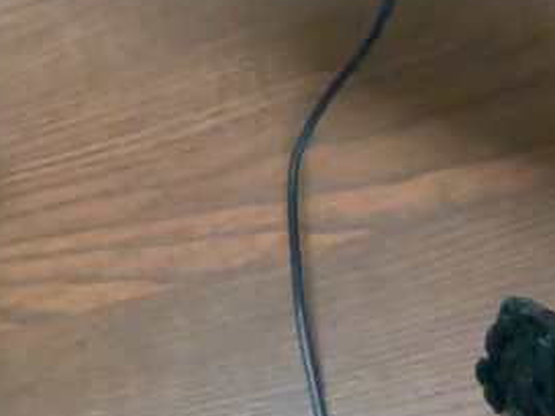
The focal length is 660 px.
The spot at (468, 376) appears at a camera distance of 32.6 cm.
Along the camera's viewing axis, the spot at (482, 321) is 33.0 cm out.
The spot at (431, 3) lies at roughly 36.2 cm from the camera.
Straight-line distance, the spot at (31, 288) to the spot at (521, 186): 25.7 cm.
